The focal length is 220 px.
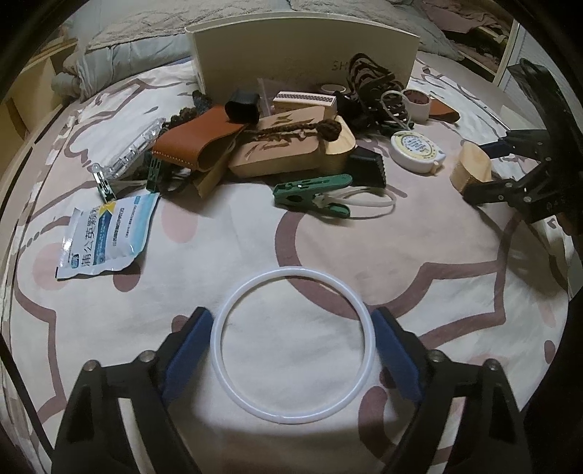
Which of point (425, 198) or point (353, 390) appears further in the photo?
point (425, 198)

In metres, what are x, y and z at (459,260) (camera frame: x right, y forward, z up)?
(0.120, 0.125, -0.008)

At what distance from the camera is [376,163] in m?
0.145

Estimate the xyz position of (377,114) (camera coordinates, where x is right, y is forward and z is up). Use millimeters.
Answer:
(89, 185, 137)

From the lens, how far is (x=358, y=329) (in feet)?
0.349

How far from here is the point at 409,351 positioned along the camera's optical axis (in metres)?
0.072

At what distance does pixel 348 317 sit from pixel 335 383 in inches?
1.38

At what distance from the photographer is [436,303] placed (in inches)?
4.41

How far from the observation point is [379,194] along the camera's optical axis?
0.511 ft

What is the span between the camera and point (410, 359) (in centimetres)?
6.8

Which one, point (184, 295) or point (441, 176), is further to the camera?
point (441, 176)

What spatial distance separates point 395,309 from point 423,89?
1.443 feet

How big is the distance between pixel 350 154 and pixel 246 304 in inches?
5.09

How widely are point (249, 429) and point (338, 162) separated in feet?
0.584

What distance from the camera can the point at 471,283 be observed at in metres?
0.116

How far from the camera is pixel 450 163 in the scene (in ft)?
0.590

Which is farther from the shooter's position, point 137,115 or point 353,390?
point 137,115
